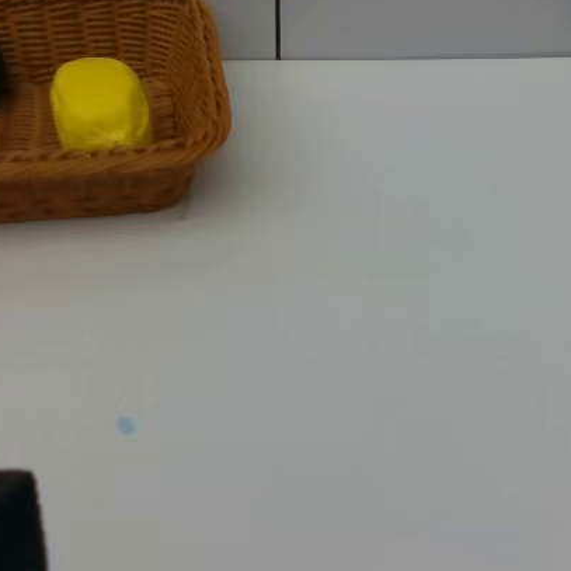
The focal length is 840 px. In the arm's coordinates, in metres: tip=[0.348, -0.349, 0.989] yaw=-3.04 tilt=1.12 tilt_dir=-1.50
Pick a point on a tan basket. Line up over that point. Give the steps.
Tan basket: pixel (192, 143)
Spot straight below the gripper: below the image
Error right in the image ≈ -0.073 m
Error up in the image ≈ 0.335 m
Image right, in the arm's axes = (cos(yaw), sin(yaw)) = (cos(-3.04), sin(-3.04)) = (-0.995, -0.101)
Image up, in the arm's axes = (-sin(yaw), cos(yaw)) = (0.101, -0.995)
Move = error right · image right + error up · image up = -0.073 · (-0.995, -0.101) + 0.335 · (0.101, -0.995) = (0.106, -0.326) m
Target = tip + move = (0.348, -0.349) + (0.106, -0.326) = (0.454, -0.675) m
Length of the move = √(0.106² + (-0.326)²) = 0.343 m
Lined up to begin with (within 0.02 m)? 0.343 ≥ 0.02, so no
